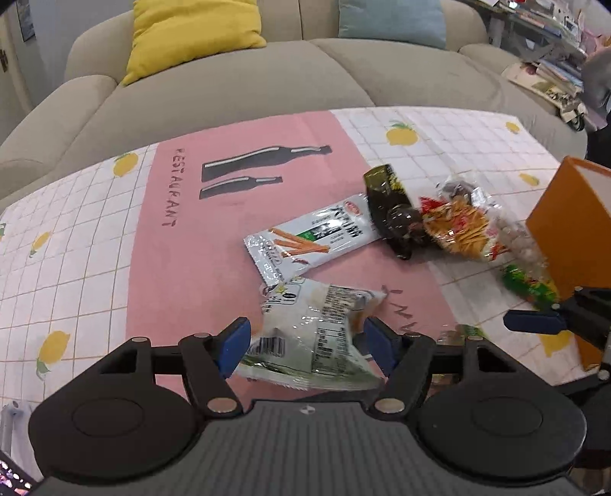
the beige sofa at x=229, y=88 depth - 501 mm
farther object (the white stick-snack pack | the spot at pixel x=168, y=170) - the spot at pixel x=168, y=170
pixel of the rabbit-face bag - rabbit-face bag not visible
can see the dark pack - true
